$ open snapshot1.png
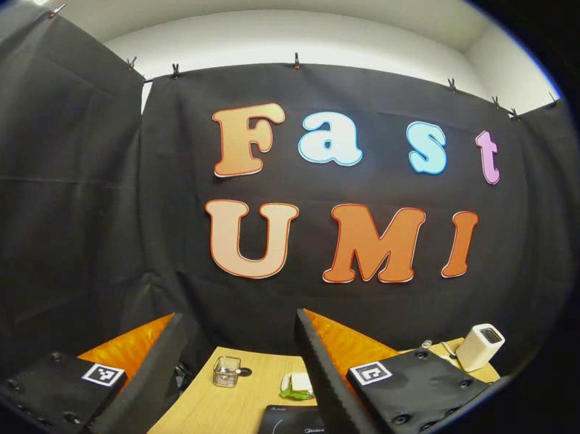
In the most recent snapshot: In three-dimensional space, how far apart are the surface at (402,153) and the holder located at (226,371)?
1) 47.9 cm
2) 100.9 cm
2
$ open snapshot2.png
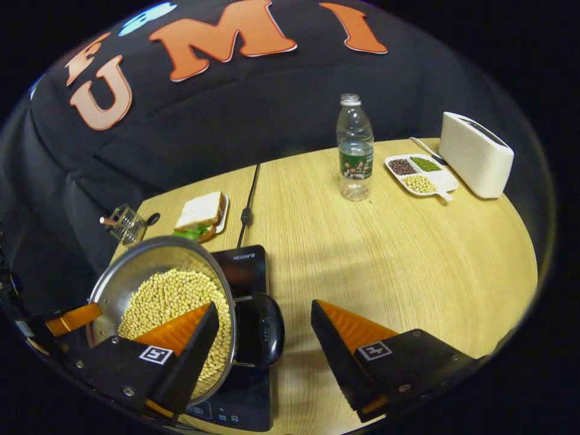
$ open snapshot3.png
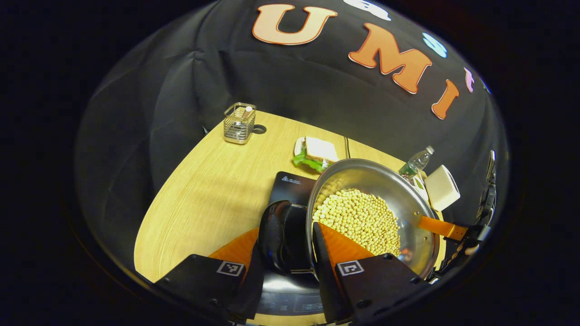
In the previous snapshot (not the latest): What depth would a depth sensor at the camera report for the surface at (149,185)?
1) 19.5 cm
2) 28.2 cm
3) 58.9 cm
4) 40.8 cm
3
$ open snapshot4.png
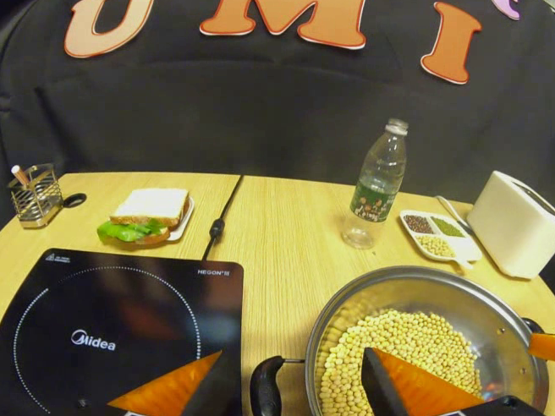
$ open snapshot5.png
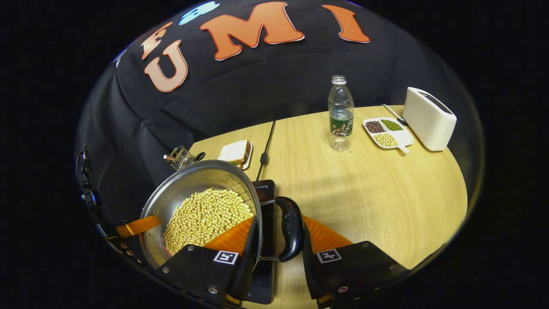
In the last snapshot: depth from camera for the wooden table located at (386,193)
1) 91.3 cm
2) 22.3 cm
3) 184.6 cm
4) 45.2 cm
2
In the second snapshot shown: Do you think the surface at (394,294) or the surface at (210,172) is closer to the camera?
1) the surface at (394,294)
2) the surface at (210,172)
1
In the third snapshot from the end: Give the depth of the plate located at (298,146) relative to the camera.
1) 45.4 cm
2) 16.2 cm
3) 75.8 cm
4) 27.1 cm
1
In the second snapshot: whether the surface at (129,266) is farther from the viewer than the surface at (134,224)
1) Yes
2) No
2
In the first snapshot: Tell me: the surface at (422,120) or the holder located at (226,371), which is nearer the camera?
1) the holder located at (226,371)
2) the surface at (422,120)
1
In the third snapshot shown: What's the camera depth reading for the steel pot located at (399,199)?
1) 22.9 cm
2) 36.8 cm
1
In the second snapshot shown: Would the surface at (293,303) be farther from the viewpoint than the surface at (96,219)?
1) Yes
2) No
2
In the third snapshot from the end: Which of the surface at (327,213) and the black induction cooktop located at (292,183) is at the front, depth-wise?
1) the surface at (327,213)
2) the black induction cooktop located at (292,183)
1
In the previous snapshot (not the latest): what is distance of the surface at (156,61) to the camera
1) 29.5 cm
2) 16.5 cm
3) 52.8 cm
3
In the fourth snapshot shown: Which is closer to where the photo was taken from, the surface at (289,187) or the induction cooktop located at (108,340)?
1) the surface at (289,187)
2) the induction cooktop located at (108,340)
2
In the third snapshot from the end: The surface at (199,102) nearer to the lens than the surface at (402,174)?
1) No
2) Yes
1
